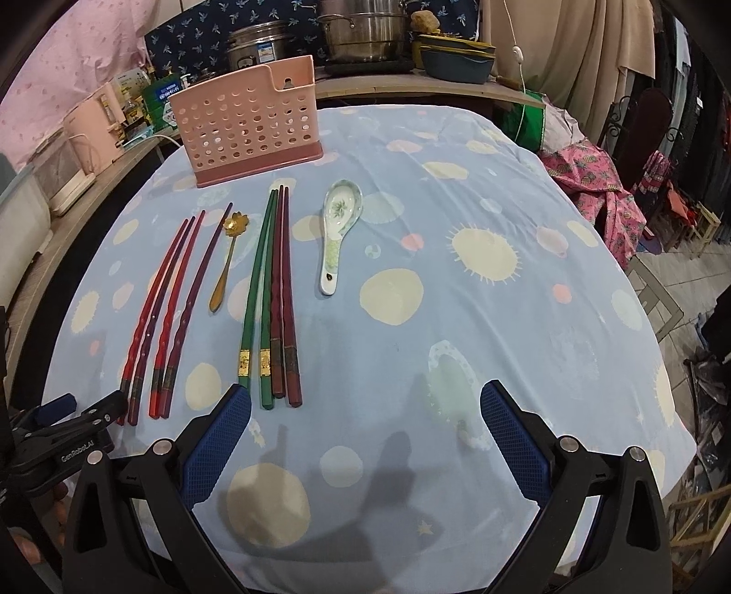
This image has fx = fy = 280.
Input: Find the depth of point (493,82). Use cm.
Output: Somewhere near 65.2 centimetres.
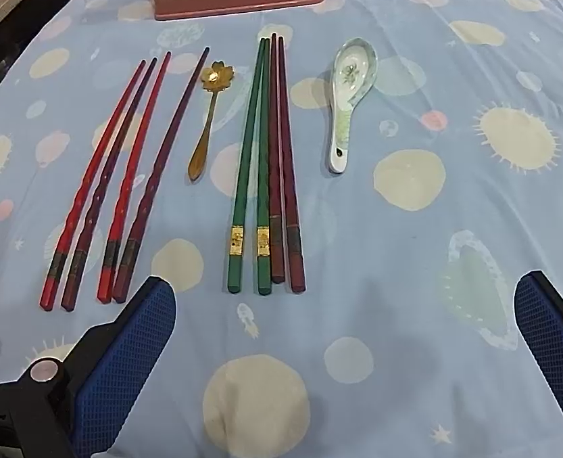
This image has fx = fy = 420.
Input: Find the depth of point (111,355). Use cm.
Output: Somewhere near 8.6 centimetres.
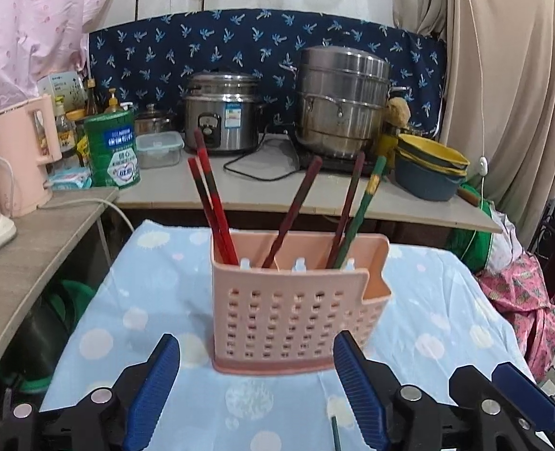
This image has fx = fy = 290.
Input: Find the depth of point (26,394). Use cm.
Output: Somewhere near 33.6 centimetres.
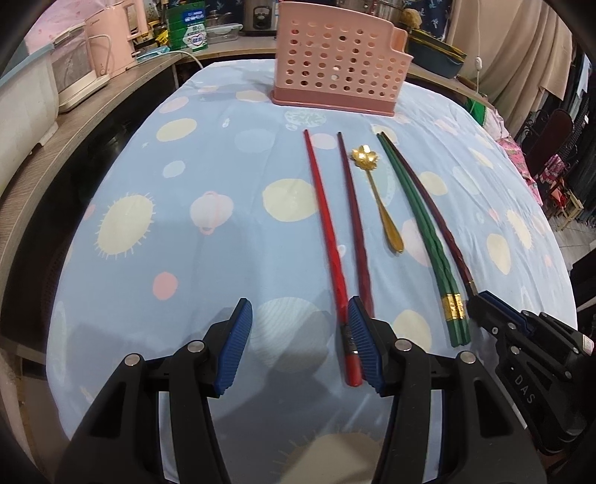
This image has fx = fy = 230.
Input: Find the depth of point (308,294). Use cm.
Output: Somewhere near 13.9 centimetres.
